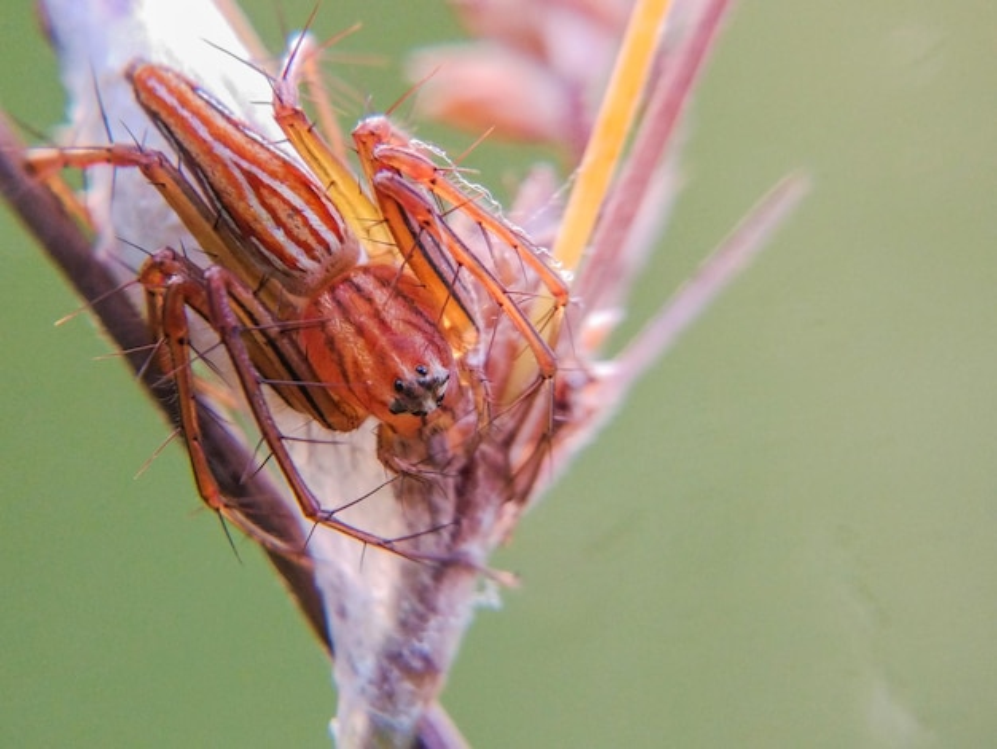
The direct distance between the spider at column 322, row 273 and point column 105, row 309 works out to 0.2 inches.
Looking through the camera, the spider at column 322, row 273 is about 1.5 inches away.
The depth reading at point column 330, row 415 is 1.5 inches.
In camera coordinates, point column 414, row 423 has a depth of 1.5 inches.
